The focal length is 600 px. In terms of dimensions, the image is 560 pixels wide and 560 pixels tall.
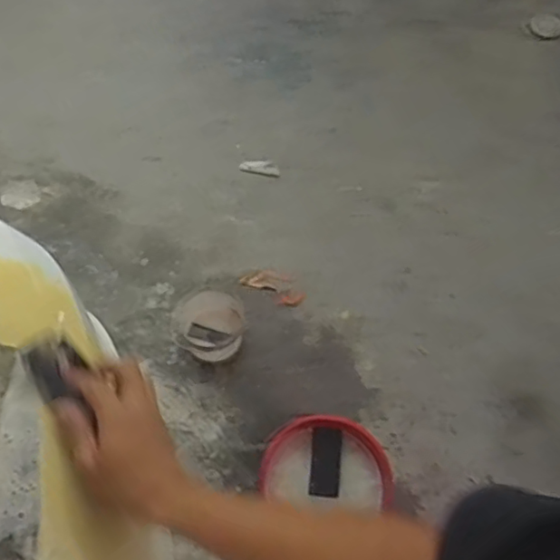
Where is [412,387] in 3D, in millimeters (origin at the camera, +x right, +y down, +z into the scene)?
(344, 276, 1554)

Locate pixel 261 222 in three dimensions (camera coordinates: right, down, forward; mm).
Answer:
(-55, -174, 1807)

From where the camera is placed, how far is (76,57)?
2034 millimetres

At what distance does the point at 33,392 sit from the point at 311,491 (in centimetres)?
80.6

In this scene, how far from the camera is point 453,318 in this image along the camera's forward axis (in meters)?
1.629

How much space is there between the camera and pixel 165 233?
1723 mm

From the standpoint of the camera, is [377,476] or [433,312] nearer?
[377,476]

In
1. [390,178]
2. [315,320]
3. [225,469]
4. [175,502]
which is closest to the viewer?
[175,502]

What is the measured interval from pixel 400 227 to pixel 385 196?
11.6 centimetres

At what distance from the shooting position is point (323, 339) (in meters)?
1.618

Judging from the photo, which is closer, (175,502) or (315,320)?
(175,502)

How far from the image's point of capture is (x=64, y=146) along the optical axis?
6.193 feet

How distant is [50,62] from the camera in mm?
2047

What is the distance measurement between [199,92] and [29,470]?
1672 millimetres

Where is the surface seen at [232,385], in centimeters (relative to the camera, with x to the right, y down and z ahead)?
(-12.0, 26.6, 154.4)

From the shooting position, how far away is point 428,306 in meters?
1.645

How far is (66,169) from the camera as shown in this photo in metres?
1.860

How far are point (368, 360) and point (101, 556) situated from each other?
1140 millimetres

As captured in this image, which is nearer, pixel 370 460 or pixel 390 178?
pixel 370 460

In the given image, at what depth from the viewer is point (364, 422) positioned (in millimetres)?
1525

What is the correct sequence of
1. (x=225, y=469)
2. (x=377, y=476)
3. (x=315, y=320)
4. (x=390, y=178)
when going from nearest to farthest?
(x=377, y=476)
(x=225, y=469)
(x=315, y=320)
(x=390, y=178)

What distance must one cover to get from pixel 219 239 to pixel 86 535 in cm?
129.0

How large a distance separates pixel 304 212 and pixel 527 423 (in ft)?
2.827
